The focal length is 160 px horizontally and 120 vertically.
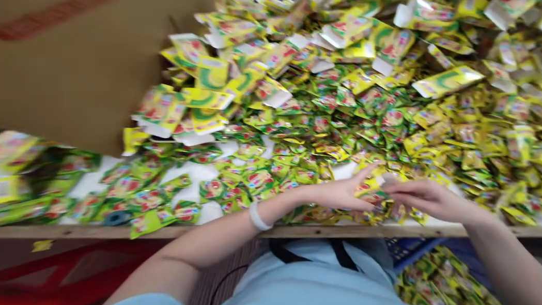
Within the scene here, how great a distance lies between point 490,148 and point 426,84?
24.7cm

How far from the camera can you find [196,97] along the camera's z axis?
376 millimetres

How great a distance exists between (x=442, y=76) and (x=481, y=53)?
11.8cm

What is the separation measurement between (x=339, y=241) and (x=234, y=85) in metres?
0.486

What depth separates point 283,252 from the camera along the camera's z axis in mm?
346

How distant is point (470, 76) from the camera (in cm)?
22.6

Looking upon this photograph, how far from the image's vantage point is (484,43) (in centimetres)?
21.7

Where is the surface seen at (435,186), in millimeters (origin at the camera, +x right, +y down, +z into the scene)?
(219, 62, 176)

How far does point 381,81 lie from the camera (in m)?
0.298

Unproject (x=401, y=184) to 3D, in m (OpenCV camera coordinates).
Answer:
(0.189, 0.064, 0.204)

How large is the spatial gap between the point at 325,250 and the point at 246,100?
450mm

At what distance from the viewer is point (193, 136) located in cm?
38.5

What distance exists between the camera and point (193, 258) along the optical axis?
0.266 m

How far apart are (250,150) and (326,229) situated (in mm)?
266

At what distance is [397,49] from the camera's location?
0.270 m

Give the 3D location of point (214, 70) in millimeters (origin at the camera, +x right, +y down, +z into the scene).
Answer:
(-113, -230, 377)

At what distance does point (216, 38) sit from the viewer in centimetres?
37.4

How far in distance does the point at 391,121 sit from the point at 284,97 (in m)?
0.248
